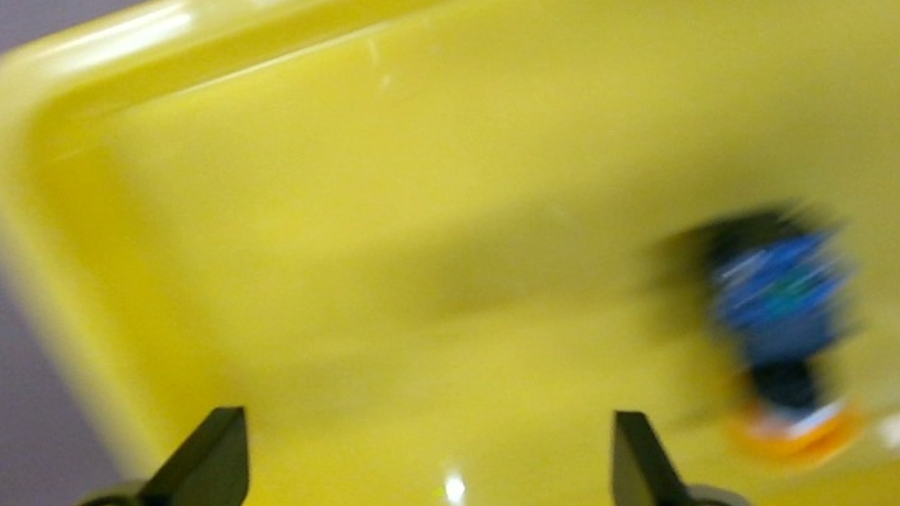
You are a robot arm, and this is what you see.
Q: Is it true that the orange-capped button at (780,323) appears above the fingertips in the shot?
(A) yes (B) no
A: (A)
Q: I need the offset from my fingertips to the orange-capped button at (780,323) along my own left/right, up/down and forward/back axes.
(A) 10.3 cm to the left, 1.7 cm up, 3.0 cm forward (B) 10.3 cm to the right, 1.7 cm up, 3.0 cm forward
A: (B)
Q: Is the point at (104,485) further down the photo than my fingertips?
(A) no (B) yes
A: (B)
